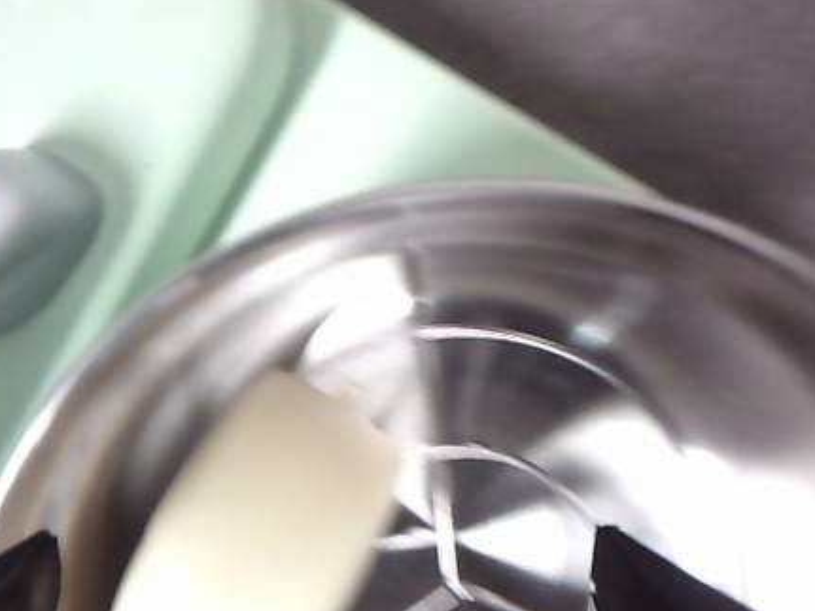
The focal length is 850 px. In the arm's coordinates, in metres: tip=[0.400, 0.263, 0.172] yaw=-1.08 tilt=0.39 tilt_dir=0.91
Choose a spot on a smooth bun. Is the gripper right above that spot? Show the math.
Smooth bun: pixel (248, 555)
Going straight down, the gripper lands at: (343, 540)
Offset right in the image ≈ -0.015 m
Offset up in the image ≈ -0.002 m
Image right, in the arm's axes = (cos(yaw), sin(yaw)) = (cos(-1.08), sin(-1.08)) = (0.471, -0.882)
Image up, in the arm's axes = (-sin(yaw), cos(yaw)) = (0.882, 0.471)
Move = offset right * image right + offset up * image up = -0.015 * (0.471, -0.882) + (-0.002) * (0.882, 0.471) = (-0.009, 0.012) m
Goal = tip + move = (0.400, 0.263) + (-0.009, 0.012) = (0.391, 0.275) m
Distance to move = sqrt((-0.009)^2 + 0.012^2) = 0.015 m
Lined up (within 0.02 m)? 0.015 < 0.02, so yes
